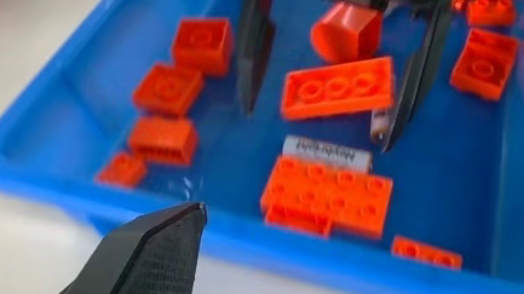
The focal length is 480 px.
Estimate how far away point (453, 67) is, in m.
0.291
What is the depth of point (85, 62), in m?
0.223
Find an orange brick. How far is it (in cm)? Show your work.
Pixel: (353, 87)
Opposite edges: (284, 96), (392, 82)
Size in pixels = sqrt((392 - 284)^2 + (96 - 82)^2) = 109 px
Real size: about 5.9 cm
Depth = focal length * real size / size in pixels = 480 * 5.9 / 109 = 26.0 cm
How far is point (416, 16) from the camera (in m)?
0.230
